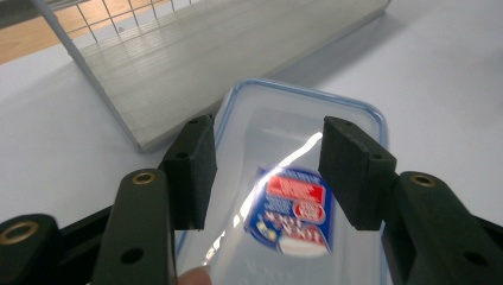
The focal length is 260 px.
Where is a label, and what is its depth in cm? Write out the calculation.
Location: (291, 216)
Opposite edges: (250, 209), (332, 214)
Size in the image = √((332 - 250)² + (214 - 209)²) = 82 px
Real size ≈ 4.9 cm
Depth = focal length · real size / size in the image = 260 · 4.9 / 82 = 15.5 cm
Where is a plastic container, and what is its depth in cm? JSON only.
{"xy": [271, 114], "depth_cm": 19.2}
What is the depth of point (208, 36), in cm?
31.9
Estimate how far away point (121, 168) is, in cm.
23.5
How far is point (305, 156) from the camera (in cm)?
17.3
